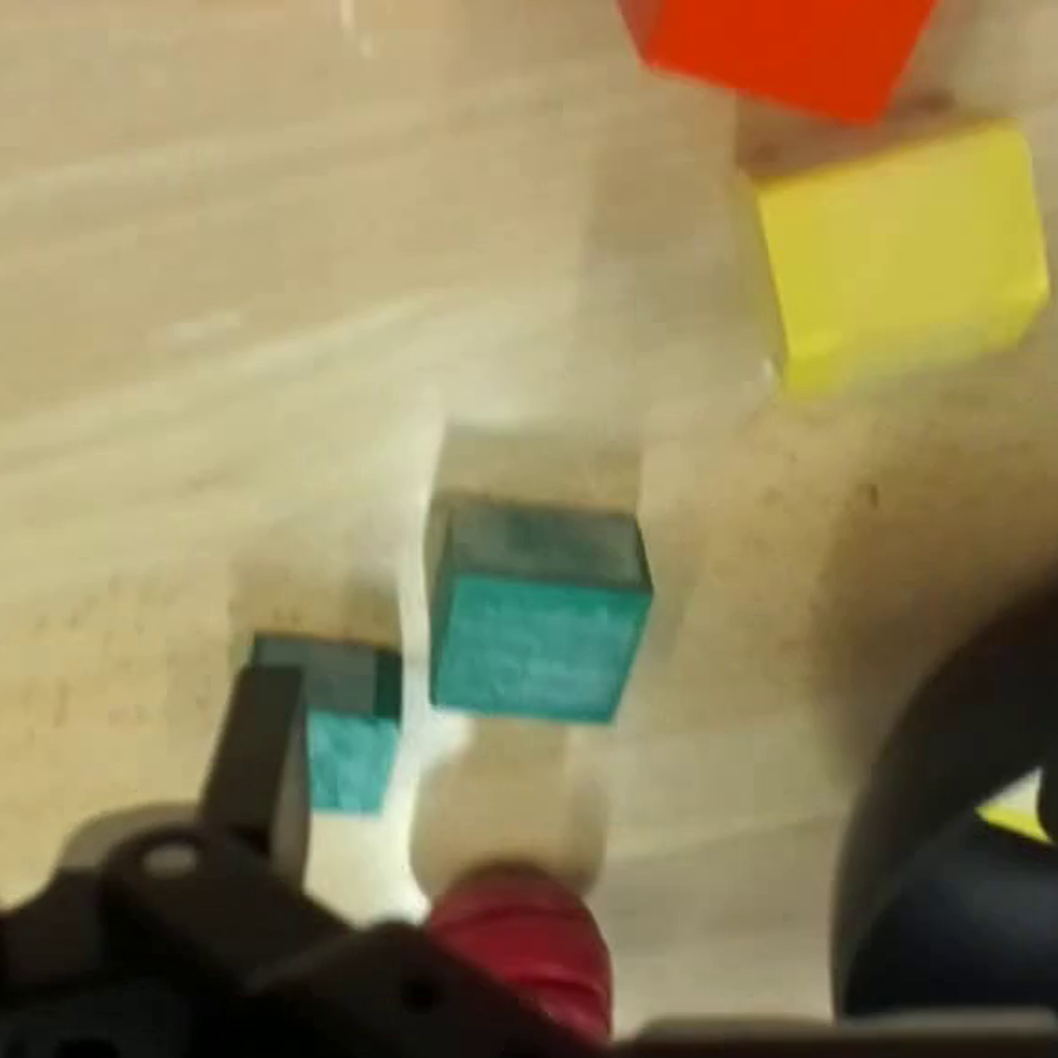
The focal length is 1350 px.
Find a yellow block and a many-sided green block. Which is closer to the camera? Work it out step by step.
Yellow block: pixel (904, 244), depth ≈ 20.8 cm
Many-sided green block: pixel (351, 672), depth ≈ 29.7 cm
Comparison: 20.8 < 29.7
Closer to the camera: yellow block
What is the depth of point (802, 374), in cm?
21.9
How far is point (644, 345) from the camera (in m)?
0.255
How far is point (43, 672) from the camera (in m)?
0.306
